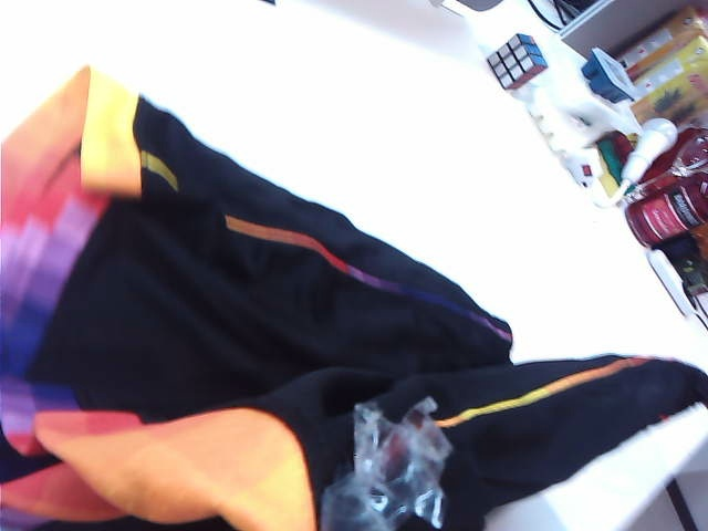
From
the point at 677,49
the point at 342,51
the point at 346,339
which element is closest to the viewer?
the point at 346,339

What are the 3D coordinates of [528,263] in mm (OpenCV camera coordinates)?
(203, -4, 619)

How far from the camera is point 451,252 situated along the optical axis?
522 millimetres

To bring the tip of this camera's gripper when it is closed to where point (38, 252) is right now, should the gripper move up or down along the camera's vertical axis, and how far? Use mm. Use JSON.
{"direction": "up", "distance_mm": 45}

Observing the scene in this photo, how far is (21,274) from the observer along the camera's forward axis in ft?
0.801

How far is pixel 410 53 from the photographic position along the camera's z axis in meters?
0.634

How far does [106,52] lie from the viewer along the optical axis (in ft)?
1.139

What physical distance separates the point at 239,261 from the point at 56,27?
0.668ft

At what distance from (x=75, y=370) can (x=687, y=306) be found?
972 millimetres

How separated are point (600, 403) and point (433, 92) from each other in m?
0.441

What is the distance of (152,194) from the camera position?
11.21 inches

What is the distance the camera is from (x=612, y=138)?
0.930 m

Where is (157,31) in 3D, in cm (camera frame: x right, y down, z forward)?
(-15.6, -17.9, 38.3)

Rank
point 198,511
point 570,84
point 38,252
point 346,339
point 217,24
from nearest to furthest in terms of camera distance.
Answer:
point 198,511, point 38,252, point 346,339, point 217,24, point 570,84

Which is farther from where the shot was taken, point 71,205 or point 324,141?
point 324,141

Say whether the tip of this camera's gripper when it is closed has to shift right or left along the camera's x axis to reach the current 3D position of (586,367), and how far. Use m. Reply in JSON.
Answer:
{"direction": "right", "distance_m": 0.161}

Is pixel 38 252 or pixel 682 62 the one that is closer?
pixel 38 252

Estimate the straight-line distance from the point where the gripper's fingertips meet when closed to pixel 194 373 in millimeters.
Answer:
189

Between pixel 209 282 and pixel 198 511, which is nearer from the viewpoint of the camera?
pixel 198 511

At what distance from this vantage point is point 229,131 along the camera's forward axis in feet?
1.281

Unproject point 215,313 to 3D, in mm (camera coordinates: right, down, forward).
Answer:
(-82, 26, 278)

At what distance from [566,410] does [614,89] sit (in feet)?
2.243

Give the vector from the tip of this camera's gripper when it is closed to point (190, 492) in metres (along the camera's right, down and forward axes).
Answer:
(-0.047, 0.036, 0.070)

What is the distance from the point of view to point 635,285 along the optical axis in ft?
2.700

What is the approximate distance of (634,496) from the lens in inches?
21.57

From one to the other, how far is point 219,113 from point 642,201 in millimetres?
815

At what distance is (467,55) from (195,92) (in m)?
0.494
